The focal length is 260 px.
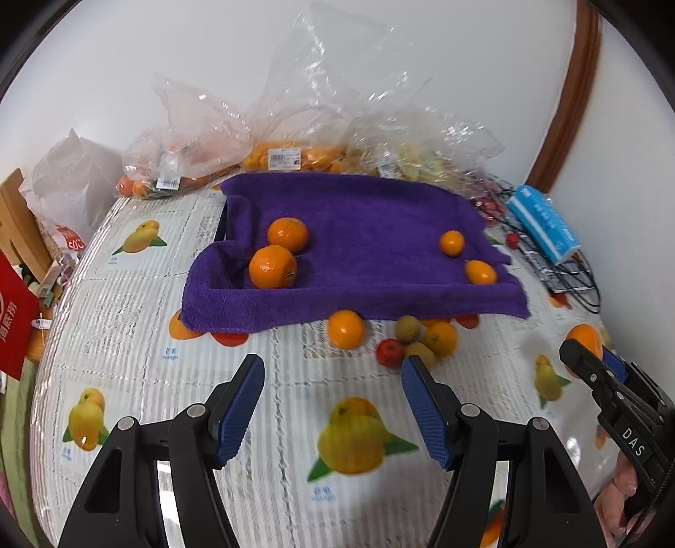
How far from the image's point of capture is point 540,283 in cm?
31.5

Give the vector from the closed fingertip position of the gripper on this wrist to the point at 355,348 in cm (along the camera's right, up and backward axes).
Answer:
(2.0, -1.4, -9.3)

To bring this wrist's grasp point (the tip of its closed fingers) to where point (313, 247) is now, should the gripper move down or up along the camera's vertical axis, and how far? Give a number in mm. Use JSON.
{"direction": "up", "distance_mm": 85}

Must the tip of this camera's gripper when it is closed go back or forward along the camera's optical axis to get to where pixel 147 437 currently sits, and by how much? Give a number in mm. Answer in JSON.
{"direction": "back", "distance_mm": 72}

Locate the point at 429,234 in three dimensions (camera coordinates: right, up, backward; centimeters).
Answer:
(13.1, 7.9, -33.1)

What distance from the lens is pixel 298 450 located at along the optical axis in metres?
0.163

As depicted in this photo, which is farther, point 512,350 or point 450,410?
point 512,350

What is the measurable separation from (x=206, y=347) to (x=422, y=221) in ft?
1.037

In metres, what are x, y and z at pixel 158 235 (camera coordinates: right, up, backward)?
(-0.225, 0.074, -0.277)

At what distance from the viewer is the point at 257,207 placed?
1.035 feet

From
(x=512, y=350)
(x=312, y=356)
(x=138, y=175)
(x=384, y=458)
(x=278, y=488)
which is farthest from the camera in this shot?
(x=138, y=175)

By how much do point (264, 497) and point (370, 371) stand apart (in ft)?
0.439

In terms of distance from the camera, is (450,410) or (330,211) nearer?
(450,410)

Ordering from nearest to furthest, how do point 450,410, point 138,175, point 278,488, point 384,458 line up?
point 450,410 < point 278,488 < point 384,458 < point 138,175

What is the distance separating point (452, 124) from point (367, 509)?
14.87 inches

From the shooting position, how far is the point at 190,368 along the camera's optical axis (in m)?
0.189

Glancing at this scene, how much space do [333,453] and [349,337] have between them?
0.301ft

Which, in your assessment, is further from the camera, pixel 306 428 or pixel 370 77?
pixel 370 77

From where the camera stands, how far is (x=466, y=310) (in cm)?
25.2

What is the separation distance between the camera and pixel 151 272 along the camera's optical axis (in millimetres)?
243

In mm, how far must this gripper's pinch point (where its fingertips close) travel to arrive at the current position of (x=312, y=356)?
88

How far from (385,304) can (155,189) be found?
35.5cm

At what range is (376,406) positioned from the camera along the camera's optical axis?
0.193m

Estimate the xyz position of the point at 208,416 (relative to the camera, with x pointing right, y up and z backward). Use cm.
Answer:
(-4.1, -4.1, -7.2)

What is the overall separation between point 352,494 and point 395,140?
1.361 ft

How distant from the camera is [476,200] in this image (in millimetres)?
376

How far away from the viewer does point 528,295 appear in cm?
29.5
